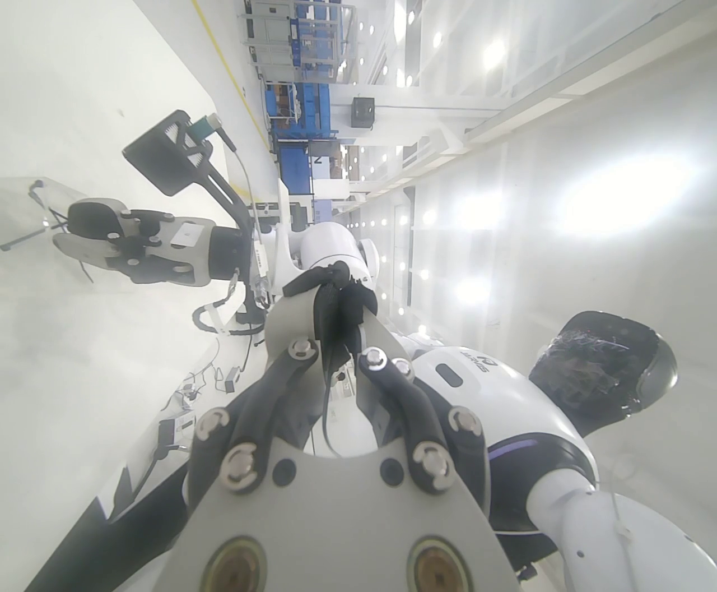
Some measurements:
(1) which is deeper the point at 525,525 or the point at 322,245
Solution: The point at 525,525 is the farther one.
(2) which is deeper the point at 203,203 or the point at 64,427
Solution: The point at 203,203 is the farther one.
(3) which is deeper the point at 94,250 or the point at 110,404
Solution: The point at 110,404 is the farther one.
(4) Based on this photo, what's the distance between the point at 203,203 and the point at 322,245? [centimeters]
Solution: Best guess: 46.4 centimetres.
(5) What's the camera depth reading for the point at 175,217? [centimeters]
Solution: It's 25.2 centimetres away.
(6) How far are the point at 525,525 and the point at 94,250 from each other? [centimeters]
Solution: About 60.7 centimetres apart.
(7) Can you estimate how far the point at 110,404 is from the point at 64,427? [centimeters]
Solution: 5.3 centimetres or so.
